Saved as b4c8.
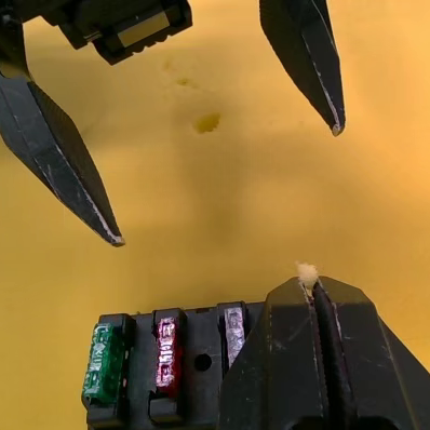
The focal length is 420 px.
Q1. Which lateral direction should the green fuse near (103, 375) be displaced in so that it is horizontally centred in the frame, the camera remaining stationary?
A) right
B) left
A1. A

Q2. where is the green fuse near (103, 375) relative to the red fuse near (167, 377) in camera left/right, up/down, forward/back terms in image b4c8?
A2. left by 0.7 inches, up by 0.0 inches, forward by 0.0 inches

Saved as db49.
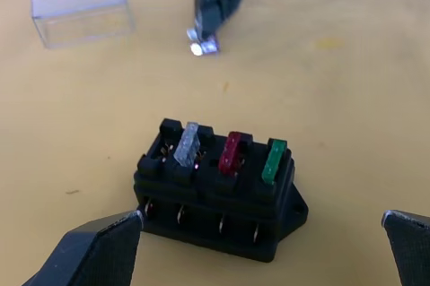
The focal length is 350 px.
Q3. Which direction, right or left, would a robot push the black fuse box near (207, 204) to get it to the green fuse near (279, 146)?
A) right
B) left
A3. A

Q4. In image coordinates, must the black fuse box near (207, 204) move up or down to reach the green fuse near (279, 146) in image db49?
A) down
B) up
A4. B

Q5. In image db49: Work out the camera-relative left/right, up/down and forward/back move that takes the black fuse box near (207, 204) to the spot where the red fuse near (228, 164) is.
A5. right by 0.3 inches, up by 0.6 inches, back by 0.3 inches

